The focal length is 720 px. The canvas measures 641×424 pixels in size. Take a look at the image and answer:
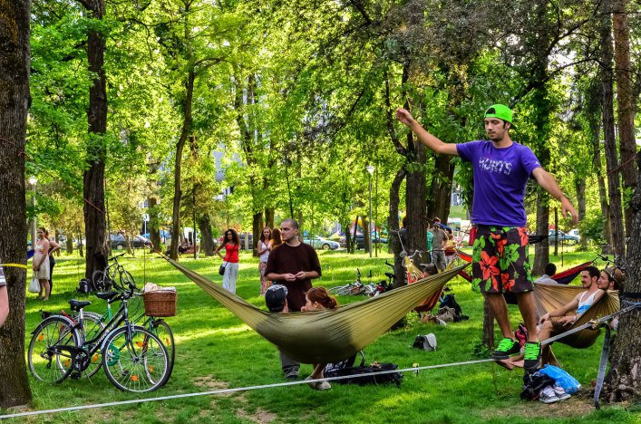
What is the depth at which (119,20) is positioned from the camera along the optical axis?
15.0 m

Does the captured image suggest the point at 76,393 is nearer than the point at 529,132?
Yes

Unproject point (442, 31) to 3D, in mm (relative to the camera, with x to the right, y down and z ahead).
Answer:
(1248, -1842, 7339)

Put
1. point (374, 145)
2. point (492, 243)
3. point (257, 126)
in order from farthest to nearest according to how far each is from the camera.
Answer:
point (257, 126)
point (374, 145)
point (492, 243)

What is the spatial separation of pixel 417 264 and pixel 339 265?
1181 cm

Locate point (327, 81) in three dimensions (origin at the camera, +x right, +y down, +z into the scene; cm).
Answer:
(10, -174, 966)

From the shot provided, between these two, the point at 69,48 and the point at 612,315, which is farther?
the point at 69,48

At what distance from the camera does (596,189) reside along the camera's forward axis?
31297 millimetres

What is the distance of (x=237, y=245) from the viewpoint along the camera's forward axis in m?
12.1

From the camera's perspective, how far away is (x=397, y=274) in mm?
11028

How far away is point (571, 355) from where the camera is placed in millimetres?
7309

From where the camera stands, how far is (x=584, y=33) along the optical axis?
738 centimetres

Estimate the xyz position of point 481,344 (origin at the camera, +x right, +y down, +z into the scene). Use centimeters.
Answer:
(174, 143, 766)

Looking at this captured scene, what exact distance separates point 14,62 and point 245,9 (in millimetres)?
4998

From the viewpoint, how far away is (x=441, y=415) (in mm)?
5184

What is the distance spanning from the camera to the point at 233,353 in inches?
335

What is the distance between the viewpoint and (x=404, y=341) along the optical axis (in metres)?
8.76

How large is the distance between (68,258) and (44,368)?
97.9 ft

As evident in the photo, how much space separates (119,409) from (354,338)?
2362 mm

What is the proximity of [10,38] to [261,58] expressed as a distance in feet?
52.8

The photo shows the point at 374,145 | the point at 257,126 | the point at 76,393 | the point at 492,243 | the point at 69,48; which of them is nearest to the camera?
the point at 492,243

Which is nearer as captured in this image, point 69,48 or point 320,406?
point 320,406

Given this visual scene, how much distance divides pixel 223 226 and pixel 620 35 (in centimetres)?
3843
